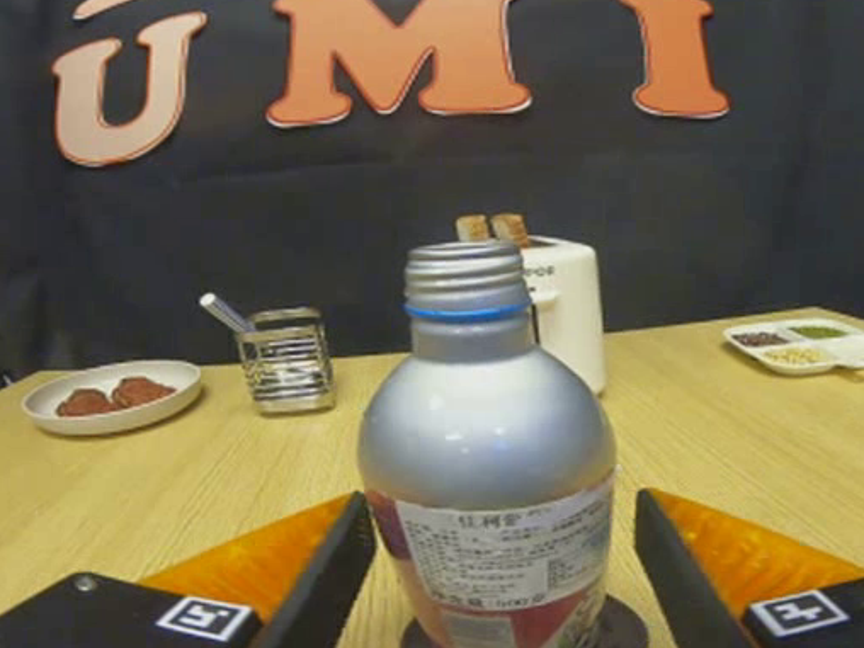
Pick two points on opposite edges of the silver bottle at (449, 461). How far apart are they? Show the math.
True span: about 5.7 cm
Edge pixels: (359, 461), (616, 461)
Span in the image = 616 - 359 = 257 px
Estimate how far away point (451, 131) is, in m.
0.614
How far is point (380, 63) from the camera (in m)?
0.590
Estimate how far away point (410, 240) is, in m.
0.639
